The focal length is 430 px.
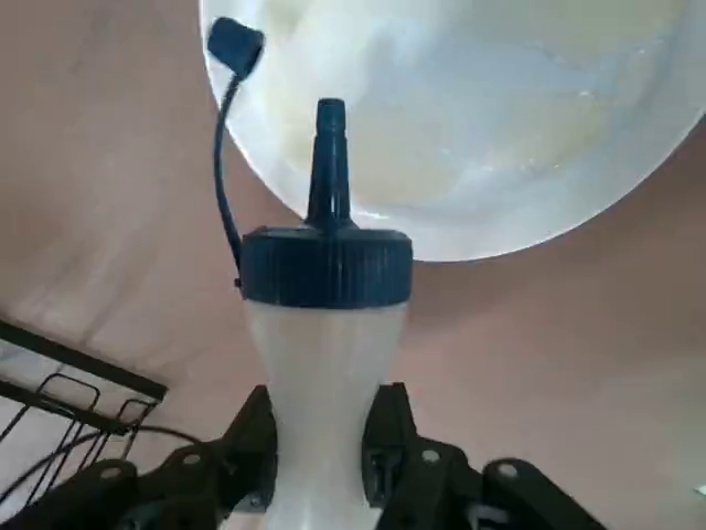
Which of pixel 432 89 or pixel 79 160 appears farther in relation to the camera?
pixel 79 160

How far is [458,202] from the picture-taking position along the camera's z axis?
0.689ft

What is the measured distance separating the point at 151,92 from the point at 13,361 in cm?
31.8

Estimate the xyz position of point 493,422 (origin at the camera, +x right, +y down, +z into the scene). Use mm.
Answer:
(126, 140, 389)

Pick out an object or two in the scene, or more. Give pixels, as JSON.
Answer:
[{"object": "transparent sauce bottle", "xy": [323, 366]}]

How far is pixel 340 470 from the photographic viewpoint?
111mm

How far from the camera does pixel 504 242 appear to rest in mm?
207

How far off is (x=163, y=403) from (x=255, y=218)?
0.285m

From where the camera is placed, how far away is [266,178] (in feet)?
0.628

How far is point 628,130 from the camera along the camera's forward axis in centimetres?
17.0

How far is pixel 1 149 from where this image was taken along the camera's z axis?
22.1cm

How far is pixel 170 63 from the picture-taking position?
0.180 meters

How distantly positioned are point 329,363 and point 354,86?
12.5cm

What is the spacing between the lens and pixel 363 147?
19.9 centimetres

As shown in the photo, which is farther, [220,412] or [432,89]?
[220,412]

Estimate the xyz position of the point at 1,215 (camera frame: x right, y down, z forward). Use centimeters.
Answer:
(-21.5, -3.3, 25.6)

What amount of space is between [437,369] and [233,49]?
262 millimetres

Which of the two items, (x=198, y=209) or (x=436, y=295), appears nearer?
(x=198, y=209)
